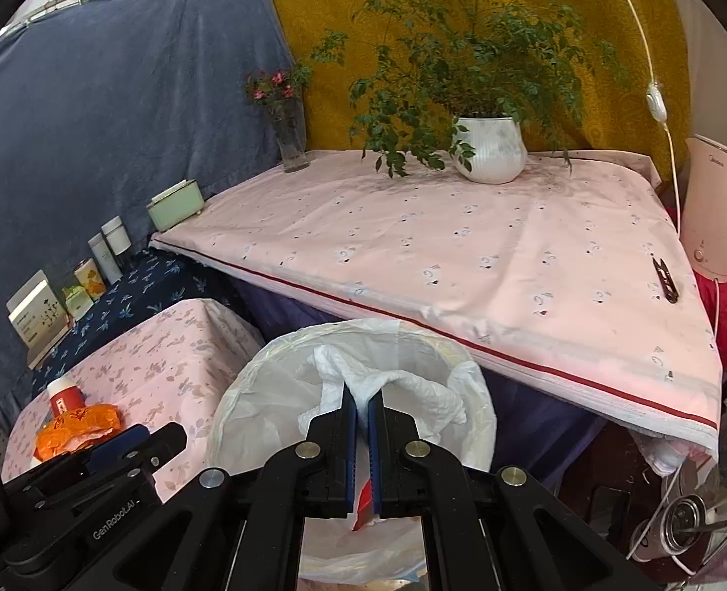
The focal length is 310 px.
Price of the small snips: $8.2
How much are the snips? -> $8.2
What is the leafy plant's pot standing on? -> A table with a pink patterned cloth
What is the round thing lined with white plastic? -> It is a bin lined with a white plastic bag.
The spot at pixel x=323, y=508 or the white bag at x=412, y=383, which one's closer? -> spot at pixel x=323, y=508
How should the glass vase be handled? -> Gently, keeping it upright
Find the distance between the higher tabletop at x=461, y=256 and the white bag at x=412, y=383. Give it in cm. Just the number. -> 26.5
